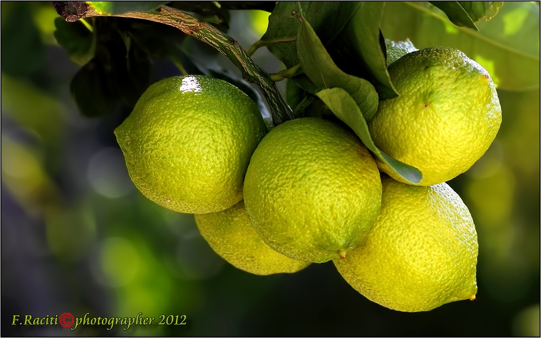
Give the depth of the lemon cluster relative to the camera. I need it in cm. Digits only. 30.4
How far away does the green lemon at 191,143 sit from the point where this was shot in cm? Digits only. 32.3
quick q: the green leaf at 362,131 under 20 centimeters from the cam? No
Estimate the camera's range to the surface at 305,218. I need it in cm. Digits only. 30.4
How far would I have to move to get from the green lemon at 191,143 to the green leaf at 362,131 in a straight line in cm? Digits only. 7.6
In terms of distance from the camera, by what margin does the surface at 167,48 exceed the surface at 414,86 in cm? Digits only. 13.5
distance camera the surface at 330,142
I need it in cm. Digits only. 31.4
